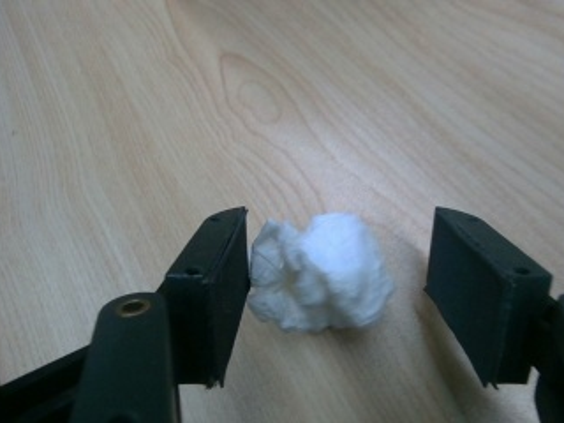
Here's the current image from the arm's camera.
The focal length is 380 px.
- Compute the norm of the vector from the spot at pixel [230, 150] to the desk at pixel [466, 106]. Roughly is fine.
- ~9 centimeters.
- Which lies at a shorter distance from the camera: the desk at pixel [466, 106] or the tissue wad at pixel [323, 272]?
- The tissue wad.
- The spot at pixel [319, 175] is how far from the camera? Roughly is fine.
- ~14 centimeters.
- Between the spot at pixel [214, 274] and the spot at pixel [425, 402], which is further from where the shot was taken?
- The spot at pixel [425, 402].
